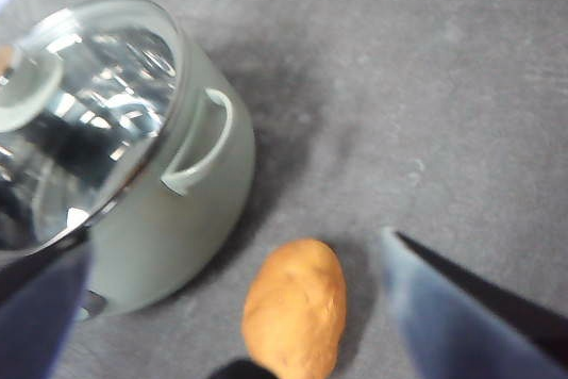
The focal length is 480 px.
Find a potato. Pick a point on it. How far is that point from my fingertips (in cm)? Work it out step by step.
Where the fingertips would meet: pixel (235, 236), depth ≈ 13.4 cm
Potato: pixel (297, 313), depth ≈ 29.2 cm
Forward = object depth - fingertip depth = 29.2 - 13.4 = 15.8 cm
Right of the fingertips ≈ 3.7 cm
Down from the fingertips ≈ 7.7 cm
Straight-line distance = sqrt(forward^2 + right^2 + down^2) = sqrt(15.8^2 + 3.7^2 + 7.7^2) = 18.0 cm
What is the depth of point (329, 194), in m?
0.383
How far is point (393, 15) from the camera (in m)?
0.448
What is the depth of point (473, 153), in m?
0.348
